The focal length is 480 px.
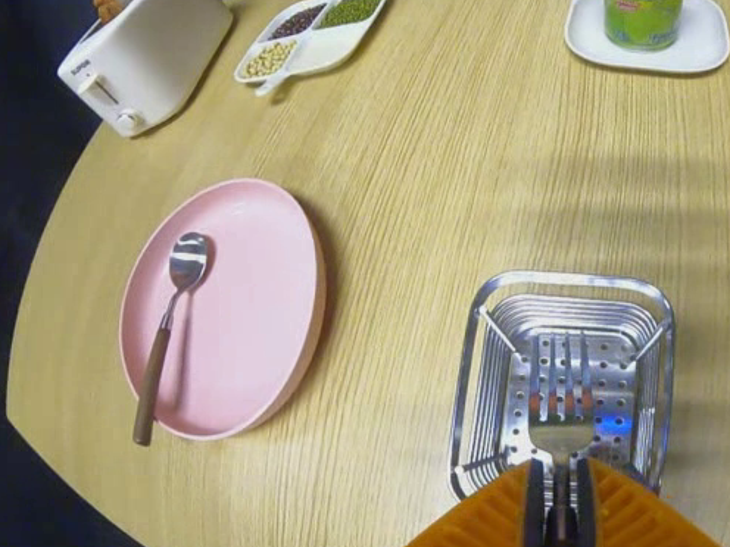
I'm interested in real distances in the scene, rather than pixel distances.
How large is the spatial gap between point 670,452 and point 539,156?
23.5 cm

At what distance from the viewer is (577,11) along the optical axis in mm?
347

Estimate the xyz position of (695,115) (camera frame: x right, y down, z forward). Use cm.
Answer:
(22.3, -13.5, 26.6)

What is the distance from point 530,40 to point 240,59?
0.36 meters

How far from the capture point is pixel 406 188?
34.3 cm

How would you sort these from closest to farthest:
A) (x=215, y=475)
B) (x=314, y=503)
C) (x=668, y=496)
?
(x=668, y=496), (x=314, y=503), (x=215, y=475)

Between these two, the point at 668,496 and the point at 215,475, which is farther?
the point at 215,475

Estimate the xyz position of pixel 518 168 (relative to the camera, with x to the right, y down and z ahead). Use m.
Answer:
(0.102, -0.083, 0.311)

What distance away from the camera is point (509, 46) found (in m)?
0.37

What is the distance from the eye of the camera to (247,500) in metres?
0.31

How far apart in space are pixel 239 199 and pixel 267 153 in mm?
70

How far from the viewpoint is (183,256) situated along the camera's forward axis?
1.284 feet

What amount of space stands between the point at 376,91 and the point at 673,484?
1.340 ft

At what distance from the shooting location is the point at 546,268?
0.27 m

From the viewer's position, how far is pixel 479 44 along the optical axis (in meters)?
0.38

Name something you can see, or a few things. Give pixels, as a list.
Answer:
- holder [490,385]

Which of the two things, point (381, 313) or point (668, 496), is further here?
point (381, 313)

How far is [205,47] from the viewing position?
54.8 centimetres
